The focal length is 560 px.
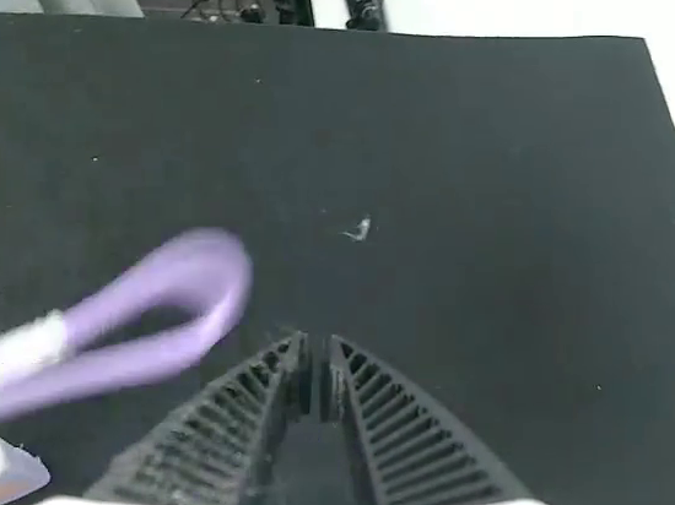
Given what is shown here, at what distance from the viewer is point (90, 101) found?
38.7 centimetres

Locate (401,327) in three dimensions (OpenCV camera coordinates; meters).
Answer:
(0.043, 0.050, 0.368)

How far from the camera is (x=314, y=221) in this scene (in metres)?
0.38

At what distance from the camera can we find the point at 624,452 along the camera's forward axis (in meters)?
0.36

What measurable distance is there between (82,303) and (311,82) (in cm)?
22.0

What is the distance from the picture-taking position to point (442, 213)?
0.40m

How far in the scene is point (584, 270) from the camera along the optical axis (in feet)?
1.31

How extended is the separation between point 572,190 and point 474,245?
9.4 centimetres

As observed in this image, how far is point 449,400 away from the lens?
1.171 feet

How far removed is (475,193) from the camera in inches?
16.05

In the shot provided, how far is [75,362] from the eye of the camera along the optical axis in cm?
33.5

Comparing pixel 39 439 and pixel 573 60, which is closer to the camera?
pixel 39 439

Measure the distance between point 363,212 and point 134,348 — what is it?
0.17 metres

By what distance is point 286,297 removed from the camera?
36.3cm

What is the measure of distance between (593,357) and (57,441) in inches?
13.47

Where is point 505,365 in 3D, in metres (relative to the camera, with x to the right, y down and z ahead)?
(0.112, 0.076, 0.370)

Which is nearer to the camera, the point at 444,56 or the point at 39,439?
the point at 39,439

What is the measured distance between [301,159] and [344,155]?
0.103 feet

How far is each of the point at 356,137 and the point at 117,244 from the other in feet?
0.59

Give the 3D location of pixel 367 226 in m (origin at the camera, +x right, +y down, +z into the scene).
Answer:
(0.021, -0.018, 0.387)
